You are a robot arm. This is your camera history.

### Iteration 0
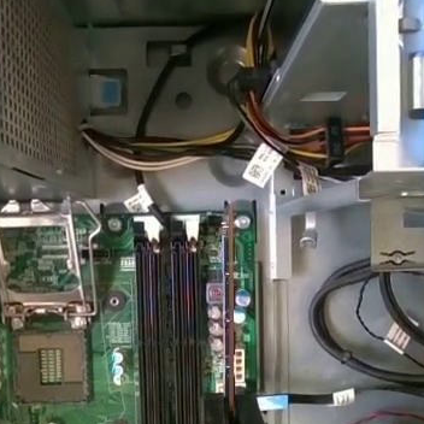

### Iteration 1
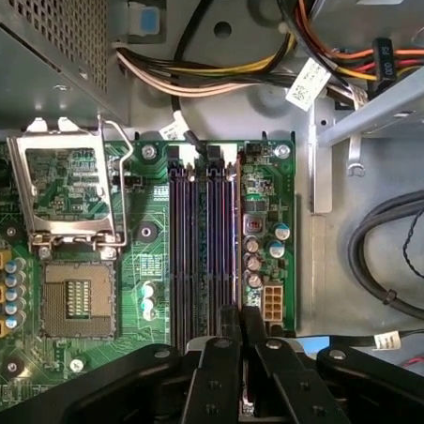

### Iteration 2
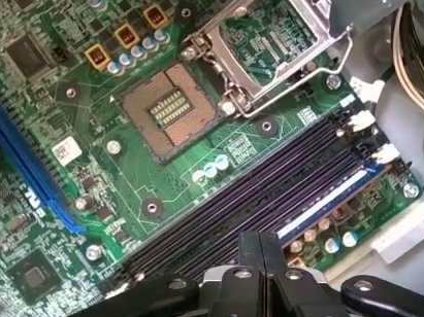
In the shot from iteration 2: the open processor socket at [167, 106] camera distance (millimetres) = 218
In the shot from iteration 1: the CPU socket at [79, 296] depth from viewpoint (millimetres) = 202
